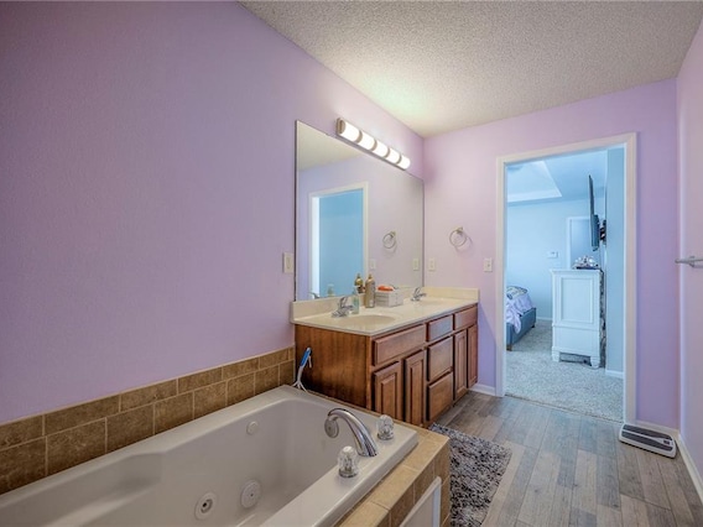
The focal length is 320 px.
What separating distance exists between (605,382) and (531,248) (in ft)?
12.7

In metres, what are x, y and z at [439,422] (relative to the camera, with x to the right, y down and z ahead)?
(0.63, 1.12, 2.24)

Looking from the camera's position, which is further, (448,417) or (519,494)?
(448,417)

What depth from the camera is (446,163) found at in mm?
2974

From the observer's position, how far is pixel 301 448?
4.84ft

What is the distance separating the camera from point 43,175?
1026 millimetres

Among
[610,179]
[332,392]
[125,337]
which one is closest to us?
[125,337]

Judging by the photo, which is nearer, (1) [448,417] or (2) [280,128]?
(2) [280,128]

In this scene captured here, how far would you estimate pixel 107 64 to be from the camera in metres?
1.14

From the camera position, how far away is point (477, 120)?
2.69m

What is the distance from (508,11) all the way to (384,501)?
2101 mm

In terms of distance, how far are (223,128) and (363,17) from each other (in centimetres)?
89

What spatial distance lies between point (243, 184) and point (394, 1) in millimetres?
1114

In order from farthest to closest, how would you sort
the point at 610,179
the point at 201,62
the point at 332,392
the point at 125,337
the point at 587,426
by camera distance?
the point at 610,179 > the point at 587,426 > the point at 332,392 > the point at 201,62 > the point at 125,337

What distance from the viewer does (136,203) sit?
121 centimetres

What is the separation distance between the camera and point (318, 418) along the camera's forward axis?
1.44 m

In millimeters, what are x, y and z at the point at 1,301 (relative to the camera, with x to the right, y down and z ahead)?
(-994, 108, 960)

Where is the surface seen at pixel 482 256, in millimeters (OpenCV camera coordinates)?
(1136, -59, 2745)

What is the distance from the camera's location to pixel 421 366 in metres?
2.01

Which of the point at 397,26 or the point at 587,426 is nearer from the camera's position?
the point at 397,26

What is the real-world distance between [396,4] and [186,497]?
2.24m

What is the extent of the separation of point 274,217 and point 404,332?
96 centimetres

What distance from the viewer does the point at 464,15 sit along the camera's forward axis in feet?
5.10
